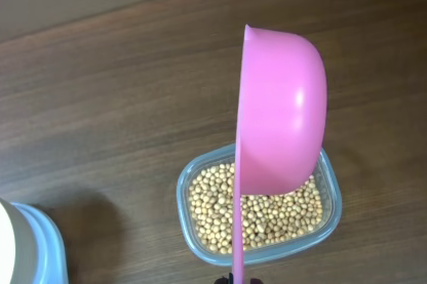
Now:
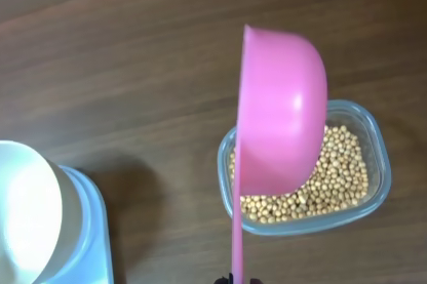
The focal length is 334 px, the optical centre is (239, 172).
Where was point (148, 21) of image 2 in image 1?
[106, 56]
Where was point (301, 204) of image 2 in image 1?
[259, 233]
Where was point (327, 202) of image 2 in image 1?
[285, 230]
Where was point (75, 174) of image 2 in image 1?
[30, 211]
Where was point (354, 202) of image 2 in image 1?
[310, 228]
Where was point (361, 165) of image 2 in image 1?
[315, 193]
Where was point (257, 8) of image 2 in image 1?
[213, 45]
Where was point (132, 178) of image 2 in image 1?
[92, 213]
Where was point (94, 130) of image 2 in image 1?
[52, 165]
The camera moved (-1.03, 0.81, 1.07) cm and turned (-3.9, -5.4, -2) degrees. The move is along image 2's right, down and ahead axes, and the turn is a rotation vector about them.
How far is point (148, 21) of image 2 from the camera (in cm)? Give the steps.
In image 1: (106, 56)
Lens distortion: small
Without the rotation = (106, 56) rotated by (3.9, 5.4, 2) degrees = (143, 30)
Disparity in y = 30 - 21 = 9 px, too small to triangulate
Estimated depth ≈ 47.0 cm
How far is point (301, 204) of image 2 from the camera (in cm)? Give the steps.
In image 1: (259, 233)
Lens distortion: small
Without the rotation = (259, 233) rotated by (3.9, 5.4, 2) degrees = (289, 211)
Disparity in x = 289 - 301 = -12 px
Pixels from centre = 289 - 239 = 50 px
Depth = (focal length * move right - pixels from centre * move ahead) / disparity = (334 * (-1.03) - 50 * 1.07) / (-12) = (-344.02 - 53.5) / (-12) = -397.52 / (-12) = 33.1 cm
